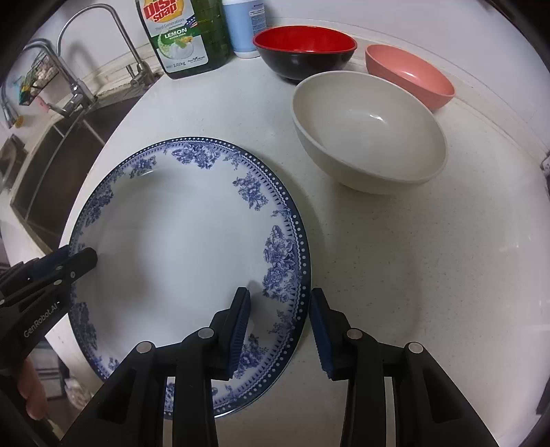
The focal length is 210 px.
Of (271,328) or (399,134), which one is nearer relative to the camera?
(271,328)

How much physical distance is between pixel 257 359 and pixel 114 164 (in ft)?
0.87

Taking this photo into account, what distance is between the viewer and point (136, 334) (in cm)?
12.0

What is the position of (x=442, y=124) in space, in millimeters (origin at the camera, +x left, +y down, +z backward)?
(-224, -151, -192)

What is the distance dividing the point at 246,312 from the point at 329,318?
0.04 meters

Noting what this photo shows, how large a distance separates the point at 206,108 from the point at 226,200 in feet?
0.50

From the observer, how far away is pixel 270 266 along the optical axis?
12.3 cm

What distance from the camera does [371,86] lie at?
0.15 meters

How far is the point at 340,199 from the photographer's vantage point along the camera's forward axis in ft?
0.53

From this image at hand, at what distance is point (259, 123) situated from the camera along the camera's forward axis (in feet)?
0.64

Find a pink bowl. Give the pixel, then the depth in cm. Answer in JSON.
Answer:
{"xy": [409, 76], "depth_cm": 19.7}

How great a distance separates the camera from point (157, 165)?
15.7 cm

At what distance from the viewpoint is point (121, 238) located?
148 millimetres

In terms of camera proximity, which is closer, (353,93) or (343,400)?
(343,400)

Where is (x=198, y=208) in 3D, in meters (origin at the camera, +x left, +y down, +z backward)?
(0.060, -0.021, -0.151)

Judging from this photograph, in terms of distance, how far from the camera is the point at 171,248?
0.474 feet

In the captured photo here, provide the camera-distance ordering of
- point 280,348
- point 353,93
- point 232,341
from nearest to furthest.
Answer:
point 232,341
point 280,348
point 353,93

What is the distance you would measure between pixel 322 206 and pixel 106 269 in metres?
0.19
